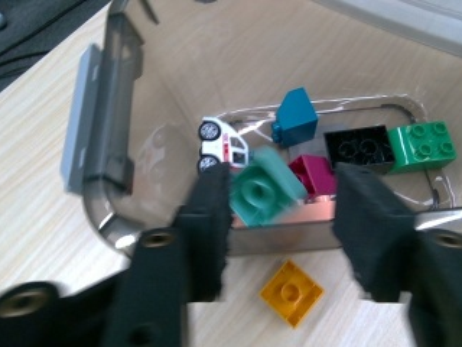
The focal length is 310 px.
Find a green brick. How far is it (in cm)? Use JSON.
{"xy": [422, 140], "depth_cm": 23.8}
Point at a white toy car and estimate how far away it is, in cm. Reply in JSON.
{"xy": [224, 145], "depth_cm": 22.9}
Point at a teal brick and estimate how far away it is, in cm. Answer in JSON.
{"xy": [269, 188], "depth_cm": 16.9}
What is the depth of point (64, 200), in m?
0.270
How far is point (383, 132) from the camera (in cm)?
23.9
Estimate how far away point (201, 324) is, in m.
0.224
